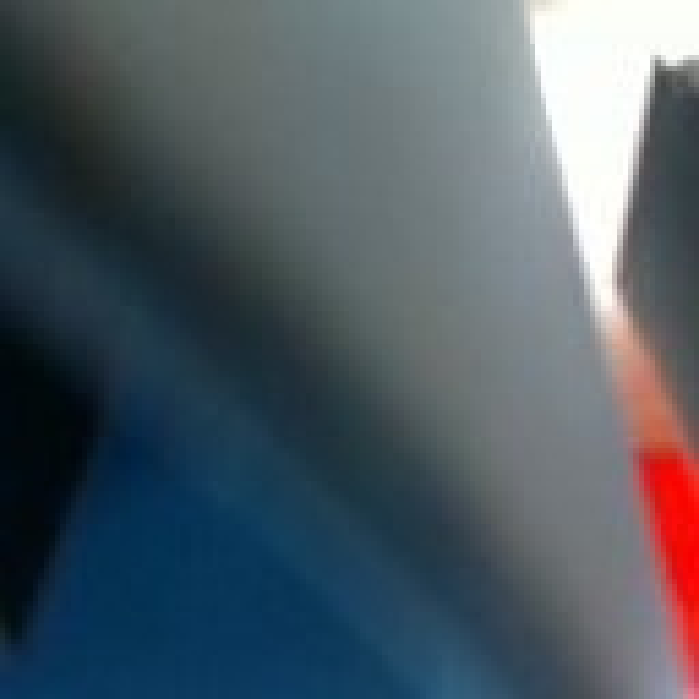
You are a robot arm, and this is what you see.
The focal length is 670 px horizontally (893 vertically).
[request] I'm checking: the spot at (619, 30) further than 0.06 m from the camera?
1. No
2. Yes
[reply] 2
